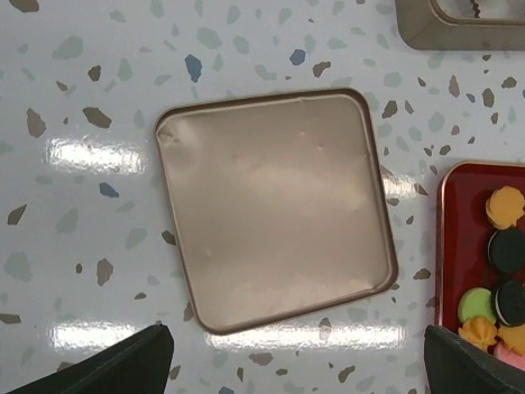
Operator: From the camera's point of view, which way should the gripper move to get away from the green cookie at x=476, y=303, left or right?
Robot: left
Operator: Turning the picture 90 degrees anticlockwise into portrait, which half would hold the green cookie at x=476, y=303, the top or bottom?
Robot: top
